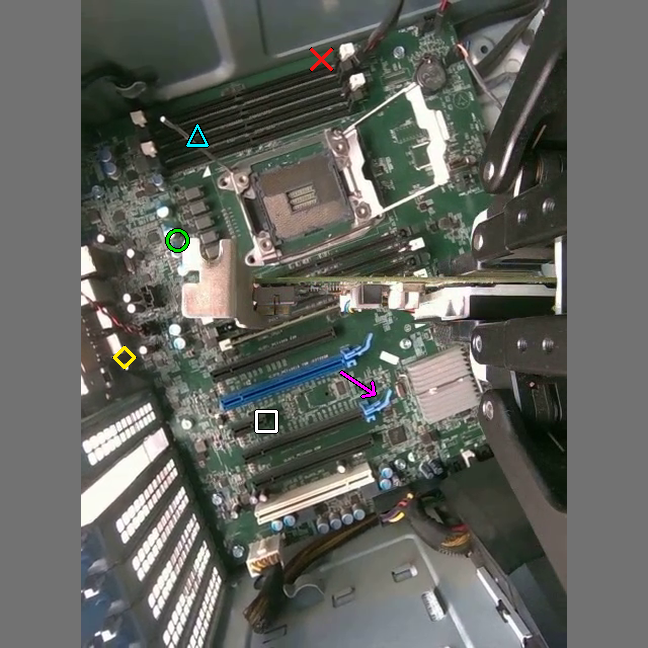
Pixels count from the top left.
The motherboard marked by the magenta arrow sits 0.287 m from the camera.
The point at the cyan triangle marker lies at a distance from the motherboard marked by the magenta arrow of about 0.218 m.
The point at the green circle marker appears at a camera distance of 0.272 m.
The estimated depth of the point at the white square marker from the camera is 0.276 m.
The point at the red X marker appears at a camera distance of 0.273 m.
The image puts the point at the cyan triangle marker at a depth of 0.270 m.
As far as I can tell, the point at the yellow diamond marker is 0.268 m from the camera.
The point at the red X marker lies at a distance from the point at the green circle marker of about 0.160 m.
